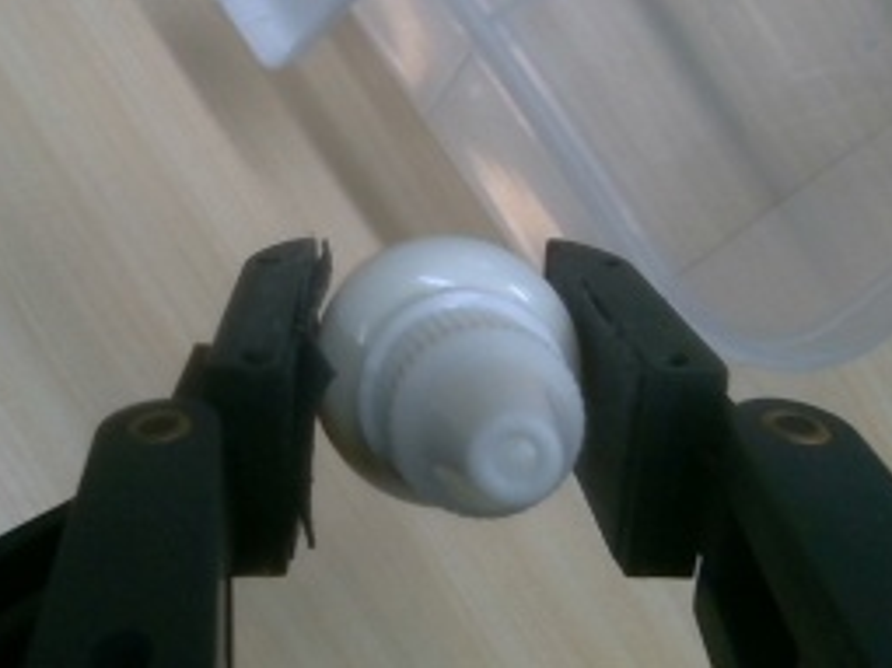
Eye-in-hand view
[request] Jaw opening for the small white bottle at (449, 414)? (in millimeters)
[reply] 25 millimeters or so.
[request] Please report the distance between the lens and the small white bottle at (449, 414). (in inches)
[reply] The depth is 2.8 inches.
